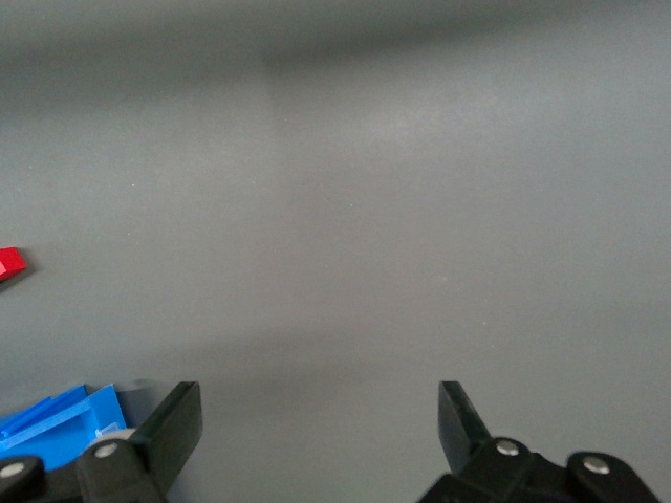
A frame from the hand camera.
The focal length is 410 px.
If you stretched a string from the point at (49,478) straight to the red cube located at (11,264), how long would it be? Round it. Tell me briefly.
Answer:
~61 cm
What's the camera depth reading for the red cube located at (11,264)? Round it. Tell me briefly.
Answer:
57 cm from the camera.
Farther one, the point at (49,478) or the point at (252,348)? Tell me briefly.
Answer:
The point at (252,348) is further.
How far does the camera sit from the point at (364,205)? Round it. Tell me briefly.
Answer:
Estimated at 56 cm.
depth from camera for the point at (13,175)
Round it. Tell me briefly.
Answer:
That's 57 cm.
